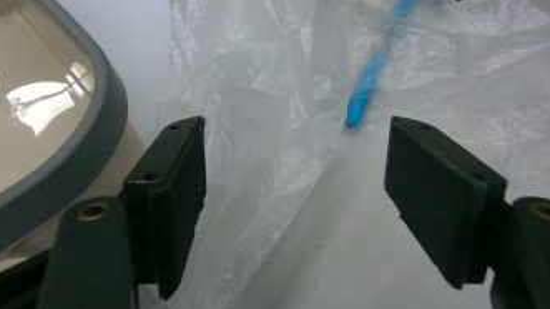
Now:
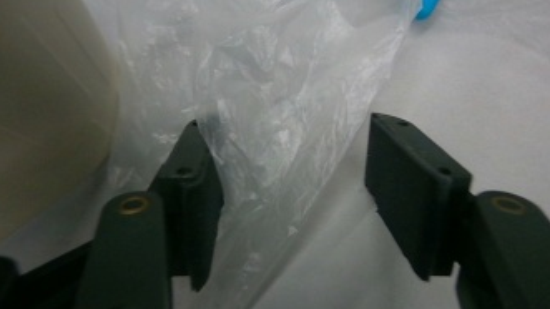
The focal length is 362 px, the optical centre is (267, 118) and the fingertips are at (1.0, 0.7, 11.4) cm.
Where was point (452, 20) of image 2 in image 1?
[377, 126]
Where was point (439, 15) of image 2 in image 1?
[366, 122]
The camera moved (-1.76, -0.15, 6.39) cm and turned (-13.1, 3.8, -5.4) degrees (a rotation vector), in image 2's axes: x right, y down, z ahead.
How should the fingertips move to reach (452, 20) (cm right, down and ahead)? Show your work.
In image 1: (377, 126)
Lens distortion: small
With the camera's turn undone = (377, 126) rotated by (13.1, -3.8, 5.4) degrees = (356, 52)
Disparity in x = 356 − 452 = -96 px
Pixels from centre = 356 − 267 = 89 px
Depth = (focal length × move right − pixels from centre × move ahead) / disparity = (362 × (-1.76) − 89 × 6.39) / (-96) = (-637.12 − 568.71) / (-96) = -1205.83 / (-96) = 12.6 cm
Right of the camera = (x − centre x) × depth / focal length = (452 − 267) × 12.6 / 362 = 6.4 cm
Down from the camera = (y − centre y) × depth / focal length = (20 − 118) × 12.6 / 362 = -3.4 cm
From the fingertips = (right, down, depth) − fingertips = (6.4, -3.4, 12.6) − (1.0, 0.7, 11.4) = (5.4, -4.1, 1.2) cm
Is that point where the fingertips would close? no
